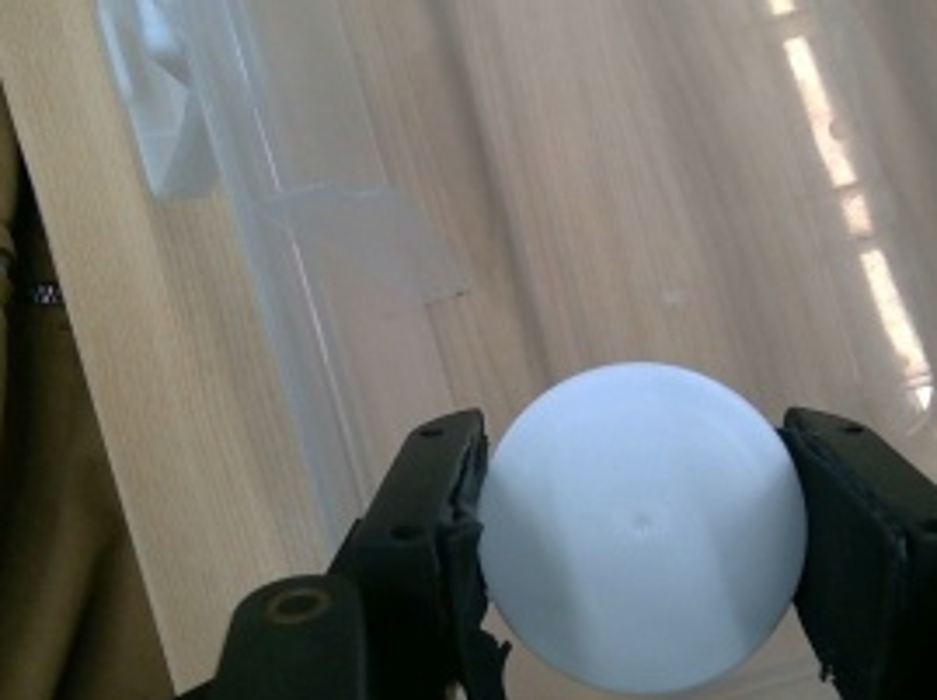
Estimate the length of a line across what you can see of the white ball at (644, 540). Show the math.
Actual size ≈ 3.8 cm
Endpoints: (644, 363), (644, 691)
Size in pixels = 691 - 363 = 328 px
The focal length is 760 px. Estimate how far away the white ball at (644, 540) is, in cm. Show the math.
Distance from the camera = focal length * actual size / size in pixels = 760 * 3.8 / 328 = 8.8 cm
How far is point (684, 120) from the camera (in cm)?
21.2
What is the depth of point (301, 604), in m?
0.07
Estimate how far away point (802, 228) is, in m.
0.21
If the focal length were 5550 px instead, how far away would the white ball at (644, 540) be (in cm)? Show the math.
Distance from the camera = focal length * actual size / size in pixels = 5550 * 3.8 / 328 = 64.3 cm
